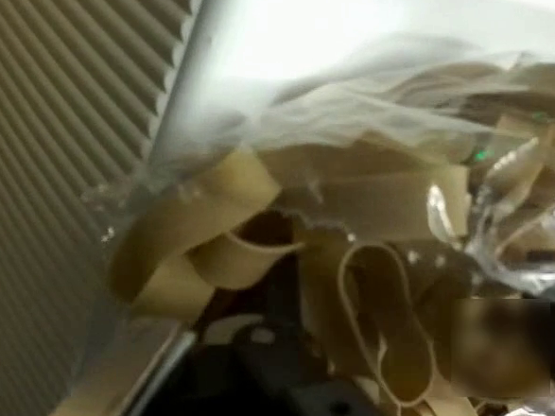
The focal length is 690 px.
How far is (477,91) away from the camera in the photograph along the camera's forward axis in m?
0.17

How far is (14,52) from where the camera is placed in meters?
0.21

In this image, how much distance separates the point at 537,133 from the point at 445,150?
2.7cm

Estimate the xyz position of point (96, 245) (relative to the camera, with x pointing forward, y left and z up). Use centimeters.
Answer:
(17.9, 4.6, -1.0)

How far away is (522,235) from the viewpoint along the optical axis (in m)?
0.15

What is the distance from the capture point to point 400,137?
14.9cm

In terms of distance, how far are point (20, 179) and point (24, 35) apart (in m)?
0.04

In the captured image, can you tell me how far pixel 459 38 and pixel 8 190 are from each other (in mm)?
144

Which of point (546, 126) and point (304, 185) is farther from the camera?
point (546, 126)

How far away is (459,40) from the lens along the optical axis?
0.20 metres

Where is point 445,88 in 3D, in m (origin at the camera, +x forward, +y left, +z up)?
(0.168, -0.041, 0.029)

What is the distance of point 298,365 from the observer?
11.2cm

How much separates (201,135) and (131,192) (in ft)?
0.07

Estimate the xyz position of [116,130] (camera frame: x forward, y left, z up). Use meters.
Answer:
(0.169, 0.039, 0.019)

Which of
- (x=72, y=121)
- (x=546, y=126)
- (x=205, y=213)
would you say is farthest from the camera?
(x=72, y=121)

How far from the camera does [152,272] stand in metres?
0.14

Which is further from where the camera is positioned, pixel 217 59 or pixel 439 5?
pixel 439 5

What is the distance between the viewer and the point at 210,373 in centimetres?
11.8

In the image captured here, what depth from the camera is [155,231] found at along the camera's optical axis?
14.3 centimetres

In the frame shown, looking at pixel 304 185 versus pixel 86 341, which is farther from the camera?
pixel 86 341

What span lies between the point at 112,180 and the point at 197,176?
0.106ft

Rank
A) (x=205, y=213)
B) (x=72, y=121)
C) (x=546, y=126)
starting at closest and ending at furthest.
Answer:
(x=205, y=213), (x=546, y=126), (x=72, y=121)

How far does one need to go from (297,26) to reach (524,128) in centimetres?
5.8
